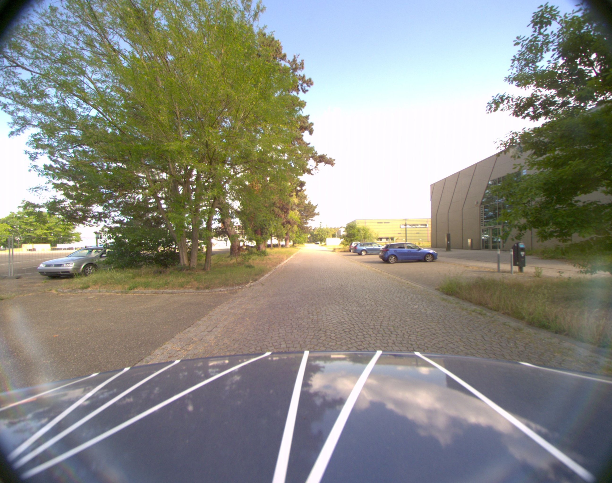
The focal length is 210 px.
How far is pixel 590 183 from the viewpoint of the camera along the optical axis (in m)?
4.55

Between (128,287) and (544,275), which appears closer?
(128,287)

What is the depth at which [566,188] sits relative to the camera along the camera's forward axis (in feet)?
14.0

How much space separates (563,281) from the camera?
24.0 ft

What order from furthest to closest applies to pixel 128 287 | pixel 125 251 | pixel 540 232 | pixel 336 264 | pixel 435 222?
pixel 435 222, pixel 336 264, pixel 125 251, pixel 128 287, pixel 540 232

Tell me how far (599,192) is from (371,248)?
65.2ft

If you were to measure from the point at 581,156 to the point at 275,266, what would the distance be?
12800mm

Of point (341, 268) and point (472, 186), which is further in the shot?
point (472, 186)

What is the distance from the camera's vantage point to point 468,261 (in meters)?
15.0

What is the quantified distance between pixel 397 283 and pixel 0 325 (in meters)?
11.3

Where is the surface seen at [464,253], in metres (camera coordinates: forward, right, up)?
(21.49, 15.68, -0.94)

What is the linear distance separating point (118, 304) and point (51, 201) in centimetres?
556

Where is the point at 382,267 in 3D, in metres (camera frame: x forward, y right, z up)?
(14.08, 4.91, -1.57)

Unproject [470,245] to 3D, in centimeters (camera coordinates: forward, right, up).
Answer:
(2445, 1861, -23)

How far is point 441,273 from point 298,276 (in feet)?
24.4

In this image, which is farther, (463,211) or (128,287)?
(463,211)

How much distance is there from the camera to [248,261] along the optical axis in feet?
40.1

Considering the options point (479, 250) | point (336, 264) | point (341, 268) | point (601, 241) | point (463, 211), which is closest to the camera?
point (601, 241)

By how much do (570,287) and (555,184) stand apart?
4729 mm

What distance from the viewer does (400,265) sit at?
1467 cm

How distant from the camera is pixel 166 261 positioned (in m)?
10.3

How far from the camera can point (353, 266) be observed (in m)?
14.4

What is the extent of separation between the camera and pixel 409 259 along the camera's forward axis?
15291mm
